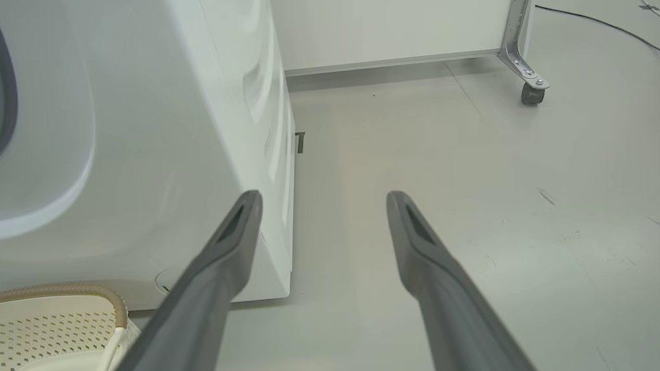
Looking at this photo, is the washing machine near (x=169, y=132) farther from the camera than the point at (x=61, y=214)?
no
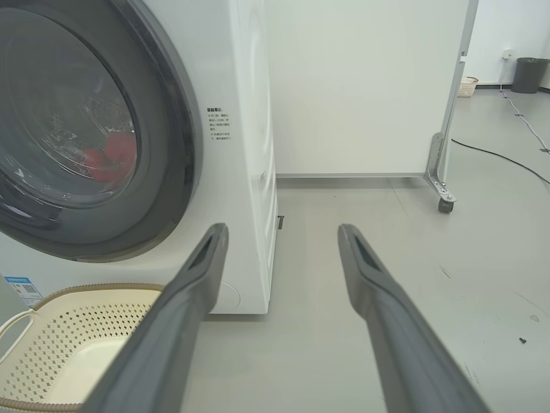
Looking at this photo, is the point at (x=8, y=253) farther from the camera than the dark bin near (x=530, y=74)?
no
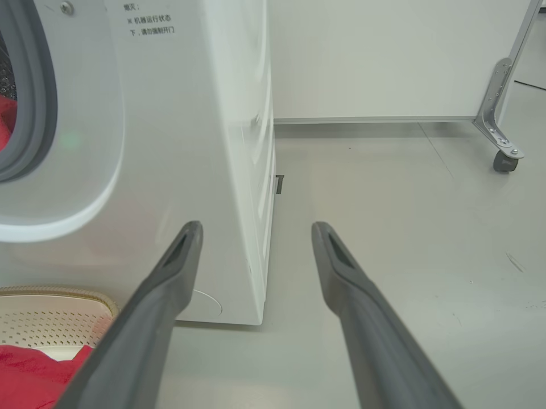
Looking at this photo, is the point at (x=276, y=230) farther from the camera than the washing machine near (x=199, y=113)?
yes
